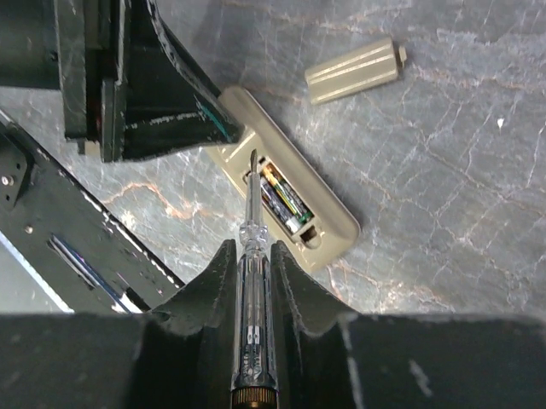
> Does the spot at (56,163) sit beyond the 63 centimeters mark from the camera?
No.
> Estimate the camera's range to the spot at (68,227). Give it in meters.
0.348 meters.
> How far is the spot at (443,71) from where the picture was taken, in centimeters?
21.0 centimeters.
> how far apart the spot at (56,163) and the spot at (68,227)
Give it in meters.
0.063 meters.
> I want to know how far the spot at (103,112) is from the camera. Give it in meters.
0.170 meters.
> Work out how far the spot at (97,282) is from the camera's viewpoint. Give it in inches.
13.4 inches.
